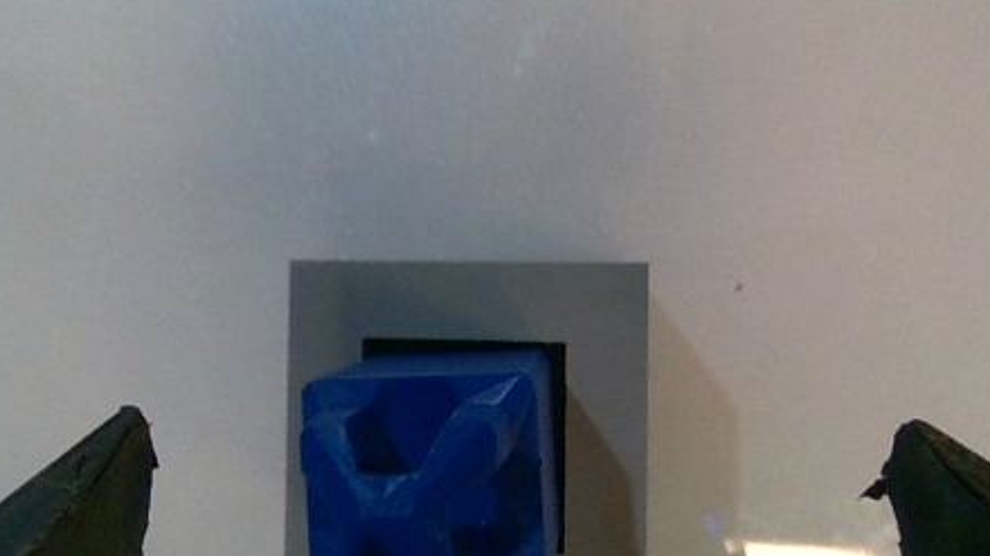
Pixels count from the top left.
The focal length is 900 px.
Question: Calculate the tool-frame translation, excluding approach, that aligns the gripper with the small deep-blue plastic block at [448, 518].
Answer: left by 0.3 in / down by 1.6 in

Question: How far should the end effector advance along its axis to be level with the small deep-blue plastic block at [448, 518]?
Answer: 1.1 in

